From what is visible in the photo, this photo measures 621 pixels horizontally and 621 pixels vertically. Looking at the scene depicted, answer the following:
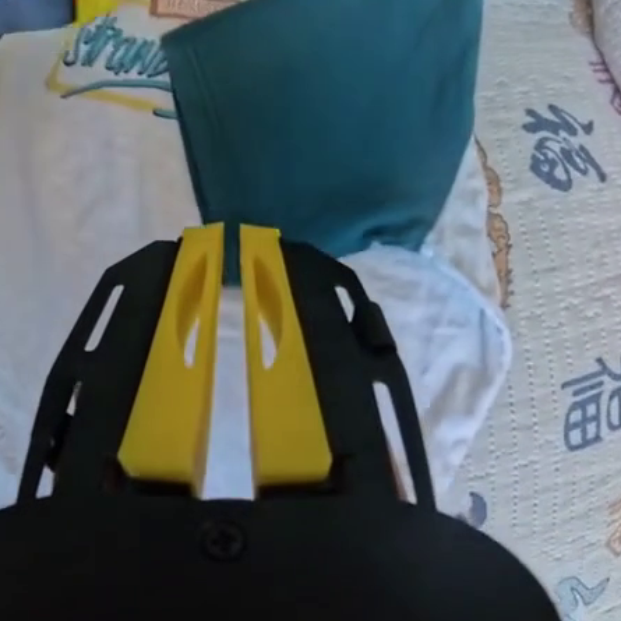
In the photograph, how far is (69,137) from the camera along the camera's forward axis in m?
0.196

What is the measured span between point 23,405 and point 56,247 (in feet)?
0.320

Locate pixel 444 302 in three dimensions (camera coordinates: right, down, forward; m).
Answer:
(0.063, -0.003, 0.184)

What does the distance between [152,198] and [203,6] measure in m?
0.140

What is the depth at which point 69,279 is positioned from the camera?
190mm

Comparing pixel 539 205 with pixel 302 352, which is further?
pixel 539 205

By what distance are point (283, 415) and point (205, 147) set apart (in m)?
0.168

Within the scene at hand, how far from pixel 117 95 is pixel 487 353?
253mm

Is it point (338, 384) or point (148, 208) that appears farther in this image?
point (148, 208)

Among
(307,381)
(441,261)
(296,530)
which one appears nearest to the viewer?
(296,530)

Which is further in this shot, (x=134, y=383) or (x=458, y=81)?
(x=458, y=81)

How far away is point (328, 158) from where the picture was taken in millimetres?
190

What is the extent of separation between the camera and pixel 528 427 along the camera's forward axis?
17.9 centimetres

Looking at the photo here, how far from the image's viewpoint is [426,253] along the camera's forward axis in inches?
7.30

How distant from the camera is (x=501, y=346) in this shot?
18.2cm

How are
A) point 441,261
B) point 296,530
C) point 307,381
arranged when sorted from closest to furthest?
point 296,530 < point 307,381 < point 441,261

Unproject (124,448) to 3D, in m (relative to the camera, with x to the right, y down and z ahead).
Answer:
(-0.030, 0.025, 0.061)

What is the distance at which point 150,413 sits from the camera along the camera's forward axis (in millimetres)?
66

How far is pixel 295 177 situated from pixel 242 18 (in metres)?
0.114

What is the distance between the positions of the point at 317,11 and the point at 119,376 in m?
0.229

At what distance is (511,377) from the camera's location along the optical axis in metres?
0.181

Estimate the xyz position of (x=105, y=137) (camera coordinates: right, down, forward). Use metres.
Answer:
(-0.120, -0.101, 0.195)

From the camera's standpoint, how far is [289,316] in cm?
8.7
